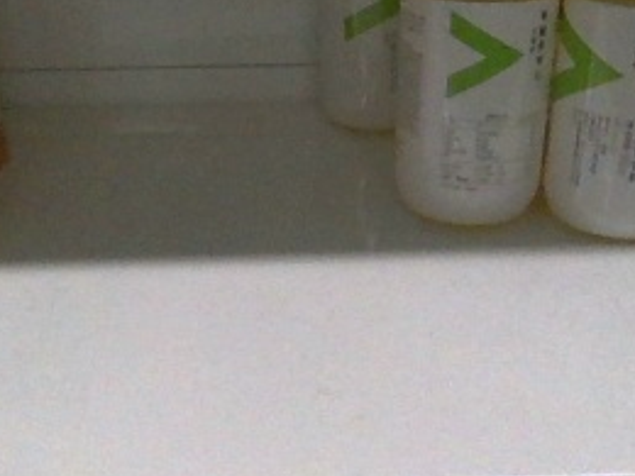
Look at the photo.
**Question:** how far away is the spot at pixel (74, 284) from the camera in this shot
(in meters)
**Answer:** 0.405

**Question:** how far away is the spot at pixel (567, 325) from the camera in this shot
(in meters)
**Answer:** 0.373

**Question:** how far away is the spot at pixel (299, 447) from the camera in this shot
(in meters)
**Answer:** 0.311

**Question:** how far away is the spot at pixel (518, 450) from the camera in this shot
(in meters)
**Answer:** 0.309

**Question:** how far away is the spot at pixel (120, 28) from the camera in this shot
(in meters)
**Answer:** 0.573

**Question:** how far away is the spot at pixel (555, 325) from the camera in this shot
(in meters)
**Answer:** 0.373

